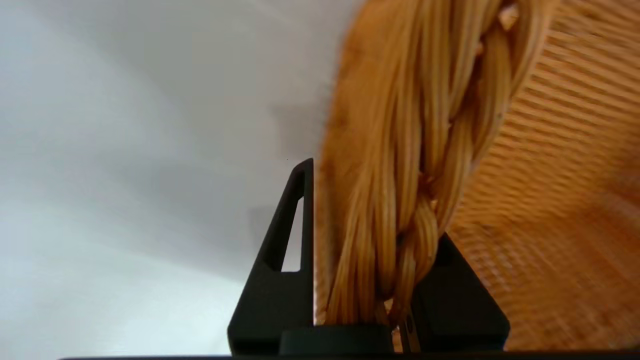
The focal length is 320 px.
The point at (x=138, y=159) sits 0.137 m from the camera.
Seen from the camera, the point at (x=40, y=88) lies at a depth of 0.111 m.
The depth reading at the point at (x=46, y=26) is 0.103 m.
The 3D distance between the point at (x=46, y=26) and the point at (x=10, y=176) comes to 0.061 m.
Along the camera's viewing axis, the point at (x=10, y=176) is 0.123 m out.
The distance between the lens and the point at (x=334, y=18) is 0.132 m.
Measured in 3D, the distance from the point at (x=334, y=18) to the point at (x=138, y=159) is 0.102 m.
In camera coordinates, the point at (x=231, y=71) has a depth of 0.130 m.
